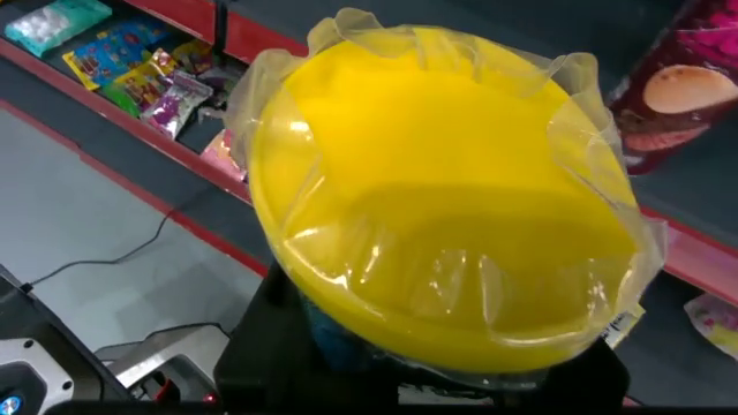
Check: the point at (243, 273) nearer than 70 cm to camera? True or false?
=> False.
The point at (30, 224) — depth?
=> 122.6 cm, roughly.
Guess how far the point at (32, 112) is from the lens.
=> Its depth is about 129.3 cm.
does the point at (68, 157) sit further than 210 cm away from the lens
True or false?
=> False.
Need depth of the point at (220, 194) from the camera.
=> It's roughly 119.3 cm from the lens.
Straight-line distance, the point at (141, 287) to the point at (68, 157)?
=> Straight line: 57.6 cm.
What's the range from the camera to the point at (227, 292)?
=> About 116.0 cm.
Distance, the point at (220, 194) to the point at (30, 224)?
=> Around 63.6 cm, point to point.
